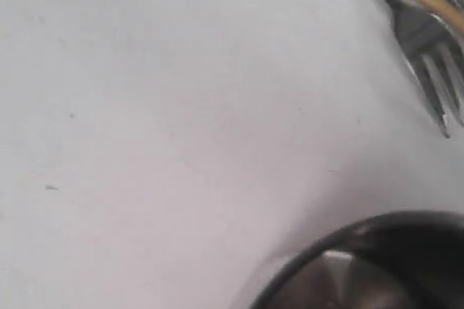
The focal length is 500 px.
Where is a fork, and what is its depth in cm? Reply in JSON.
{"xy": [425, 39], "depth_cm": 20.1}
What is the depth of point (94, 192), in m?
0.17
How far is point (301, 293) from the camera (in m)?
0.17
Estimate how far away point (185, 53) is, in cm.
18.3
